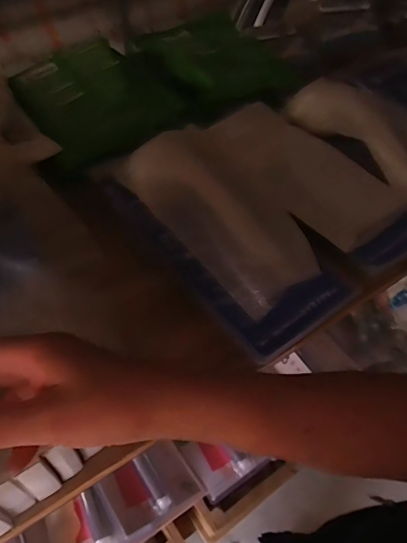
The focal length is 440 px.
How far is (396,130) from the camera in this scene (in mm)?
526

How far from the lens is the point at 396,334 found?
3.173 ft

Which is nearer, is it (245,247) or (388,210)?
(245,247)

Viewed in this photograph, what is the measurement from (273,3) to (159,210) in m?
0.812

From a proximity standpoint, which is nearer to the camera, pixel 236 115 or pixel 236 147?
pixel 236 147

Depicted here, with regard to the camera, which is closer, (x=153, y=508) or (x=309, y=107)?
(x=309, y=107)

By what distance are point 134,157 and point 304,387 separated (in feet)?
1.113

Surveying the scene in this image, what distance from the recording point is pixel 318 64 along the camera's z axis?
834mm

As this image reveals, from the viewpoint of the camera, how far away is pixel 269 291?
419mm

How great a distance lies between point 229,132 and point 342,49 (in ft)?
1.454

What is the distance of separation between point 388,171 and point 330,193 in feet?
0.239

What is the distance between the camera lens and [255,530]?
1.233 metres

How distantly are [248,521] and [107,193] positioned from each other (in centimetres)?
112.2

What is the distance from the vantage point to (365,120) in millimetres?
531

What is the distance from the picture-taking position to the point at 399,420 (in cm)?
28.6

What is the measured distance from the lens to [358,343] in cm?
98.1

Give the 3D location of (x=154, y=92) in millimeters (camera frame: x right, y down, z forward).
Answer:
(-70, -251, 613)

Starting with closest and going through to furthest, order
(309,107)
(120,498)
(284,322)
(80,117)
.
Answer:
(284,322) < (309,107) < (80,117) < (120,498)

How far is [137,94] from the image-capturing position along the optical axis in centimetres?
61.5

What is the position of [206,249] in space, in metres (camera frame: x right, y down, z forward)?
(0.003, -0.022, 0.438)

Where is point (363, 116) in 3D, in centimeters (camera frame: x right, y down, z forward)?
(19.7, -19.1, 53.6)

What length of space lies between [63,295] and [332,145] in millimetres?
384

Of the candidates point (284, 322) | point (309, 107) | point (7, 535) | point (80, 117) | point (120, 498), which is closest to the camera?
point (7, 535)
